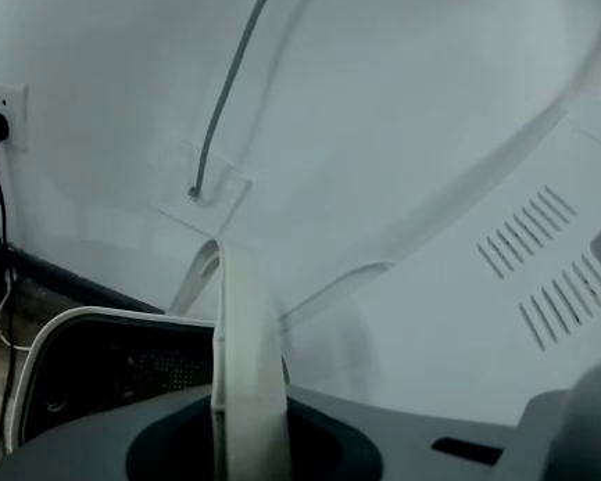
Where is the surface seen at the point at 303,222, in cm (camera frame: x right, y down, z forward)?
(0.4, -2.2, 25.6)

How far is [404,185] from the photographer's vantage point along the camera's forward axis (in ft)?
0.789

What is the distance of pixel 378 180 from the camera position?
23.5 cm

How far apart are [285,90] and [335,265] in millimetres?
223

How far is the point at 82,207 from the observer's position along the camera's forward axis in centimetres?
17.9

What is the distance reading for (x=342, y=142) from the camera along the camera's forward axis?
20.5 cm

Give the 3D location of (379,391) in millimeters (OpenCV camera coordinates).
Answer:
(116, 192, 235)

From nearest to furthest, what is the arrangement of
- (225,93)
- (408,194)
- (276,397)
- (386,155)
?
1. (276,397)
2. (225,93)
3. (386,155)
4. (408,194)

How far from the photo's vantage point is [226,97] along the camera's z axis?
6.23 inches

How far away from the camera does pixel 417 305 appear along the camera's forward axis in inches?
10.27

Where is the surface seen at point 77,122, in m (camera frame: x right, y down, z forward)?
(-0.211, -0.137, 0.129)

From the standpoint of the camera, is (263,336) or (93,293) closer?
(263,336)

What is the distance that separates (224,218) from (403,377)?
0.974ft

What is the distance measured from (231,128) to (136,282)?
0.917ft

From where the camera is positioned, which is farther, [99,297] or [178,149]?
[99,297]

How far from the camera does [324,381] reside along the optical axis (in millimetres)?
291

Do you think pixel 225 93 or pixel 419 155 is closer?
pixel 225 93

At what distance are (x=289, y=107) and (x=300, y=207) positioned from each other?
0.340 feet

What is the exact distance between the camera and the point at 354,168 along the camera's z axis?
0.732 ft

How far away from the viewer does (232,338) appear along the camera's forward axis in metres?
0.078

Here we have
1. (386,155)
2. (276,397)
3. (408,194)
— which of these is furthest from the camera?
(408,194)

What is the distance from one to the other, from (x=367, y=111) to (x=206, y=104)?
143mm

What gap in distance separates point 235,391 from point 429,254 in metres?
0.294
